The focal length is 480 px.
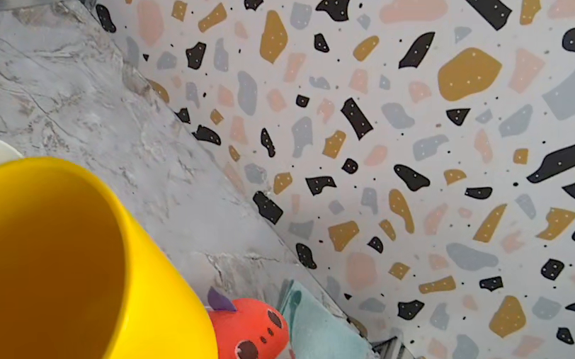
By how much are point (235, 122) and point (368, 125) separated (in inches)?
8.03

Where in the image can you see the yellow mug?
[35, 307]

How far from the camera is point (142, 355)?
0.362 ft

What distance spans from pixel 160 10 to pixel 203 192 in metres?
0.292

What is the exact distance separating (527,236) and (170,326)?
2.221 ft

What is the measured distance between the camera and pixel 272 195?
800mm

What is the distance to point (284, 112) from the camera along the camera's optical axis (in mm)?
756

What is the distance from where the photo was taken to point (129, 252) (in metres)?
0.110

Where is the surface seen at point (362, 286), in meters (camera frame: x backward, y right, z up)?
(-0.797, 0.115, -0.167)

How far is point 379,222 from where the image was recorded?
76.0cm

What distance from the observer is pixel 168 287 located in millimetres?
126

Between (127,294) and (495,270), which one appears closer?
(127,294)

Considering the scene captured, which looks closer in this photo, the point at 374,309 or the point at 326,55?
the point at 326,55

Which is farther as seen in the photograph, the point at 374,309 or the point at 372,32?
the point at 374,309

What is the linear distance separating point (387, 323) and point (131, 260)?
751 mm

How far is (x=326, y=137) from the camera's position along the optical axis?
74.6 cm

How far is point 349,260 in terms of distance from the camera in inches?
31.09

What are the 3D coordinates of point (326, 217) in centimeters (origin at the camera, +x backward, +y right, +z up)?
(-78.2, 5.5, -6.1)
